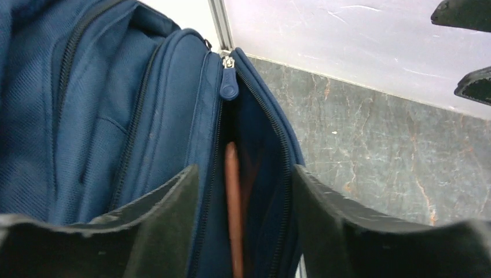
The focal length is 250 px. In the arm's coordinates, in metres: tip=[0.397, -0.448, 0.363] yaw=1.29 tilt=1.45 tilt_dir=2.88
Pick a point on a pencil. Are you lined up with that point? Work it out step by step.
Pencil: pixel (233, 214)
Where the gripper would land if it went straight down: (250, 182)
Offset right in the picture ≈ -0.013 m
Offset up in the picture ≈ -0.017 m
Picture right, in the arm's axes = (cos(yaw), sin(yaw)) = (cos(1.29), sin(1.29)) = (0.277, 0.961)
Picture up, in the arm's axes = (-sin(yaw), cos(yaw)) = (-0.961, 0.277)
Move = offset right × picture right + offset up × picture up = -0.013 × (0.277, 0.961) + (-0.017) × (-0.961, 0.277) = (0.013, -0.017) m
New position = tip + move = (0.397, -0.448) + (0.013, -0.017) = (0.410, -0.465) m
Length of the move = √(0.013² + (-0.017)²) = 0.021 m
Lined up (within 0.02 m)? 0.021 ≥ 0.02, so no
